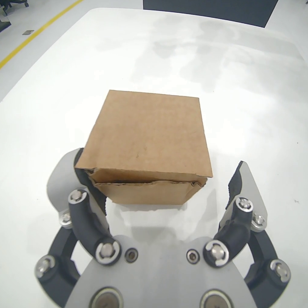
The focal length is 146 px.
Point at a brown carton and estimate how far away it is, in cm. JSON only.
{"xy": [145, 141], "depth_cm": 9.6}
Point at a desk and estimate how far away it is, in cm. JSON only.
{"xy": [245, 83], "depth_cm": 26.7}
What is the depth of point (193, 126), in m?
0.108
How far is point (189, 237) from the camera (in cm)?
14.8
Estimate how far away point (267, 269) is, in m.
0.063
